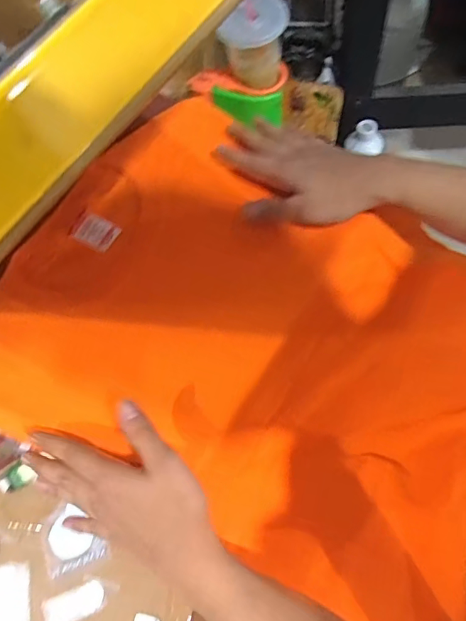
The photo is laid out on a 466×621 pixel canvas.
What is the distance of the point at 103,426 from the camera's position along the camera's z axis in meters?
0.407

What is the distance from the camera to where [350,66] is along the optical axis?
161.8cm

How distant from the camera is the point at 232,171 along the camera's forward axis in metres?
0.504

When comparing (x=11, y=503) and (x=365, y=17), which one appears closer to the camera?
(x=11, y=503)

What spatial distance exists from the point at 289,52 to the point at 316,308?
817 mm

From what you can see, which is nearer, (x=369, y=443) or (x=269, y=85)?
(x=369, y=443)

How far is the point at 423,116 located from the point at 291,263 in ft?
3.010

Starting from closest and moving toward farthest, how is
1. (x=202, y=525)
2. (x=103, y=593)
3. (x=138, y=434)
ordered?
(x=202, y=525) < (x=138, y=434) < (x=103, y=593)

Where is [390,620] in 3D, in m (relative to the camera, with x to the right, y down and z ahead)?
(0.153, 0.298, 0.378)

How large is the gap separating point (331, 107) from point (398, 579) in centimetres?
65.5

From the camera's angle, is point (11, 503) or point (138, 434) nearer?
point (138, 434)

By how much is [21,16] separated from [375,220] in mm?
634

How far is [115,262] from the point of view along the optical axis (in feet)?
1.548

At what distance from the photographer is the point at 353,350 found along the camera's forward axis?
1.604ft

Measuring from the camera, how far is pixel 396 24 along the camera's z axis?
4.834 ft

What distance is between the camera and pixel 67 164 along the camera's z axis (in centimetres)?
20.1

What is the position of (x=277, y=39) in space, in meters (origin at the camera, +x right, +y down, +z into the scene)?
(0.064, -0.338, 0.609)

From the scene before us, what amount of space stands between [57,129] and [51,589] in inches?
23.82

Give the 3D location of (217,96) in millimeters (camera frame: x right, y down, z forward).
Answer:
(-14, -289, 662)

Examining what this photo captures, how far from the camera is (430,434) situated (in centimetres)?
43.1

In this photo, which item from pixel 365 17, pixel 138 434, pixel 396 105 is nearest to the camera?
pixel 138 434

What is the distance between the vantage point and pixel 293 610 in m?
0.301

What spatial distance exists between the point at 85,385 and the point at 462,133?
1.376 m
